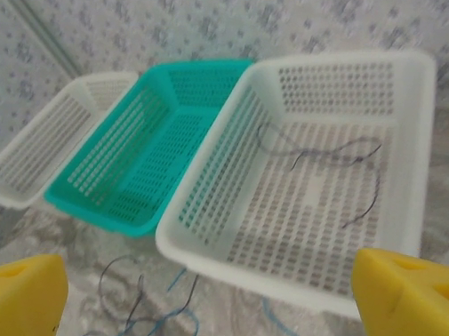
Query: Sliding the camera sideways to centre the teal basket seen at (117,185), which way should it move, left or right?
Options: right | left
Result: left
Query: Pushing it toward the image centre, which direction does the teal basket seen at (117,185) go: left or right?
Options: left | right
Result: right
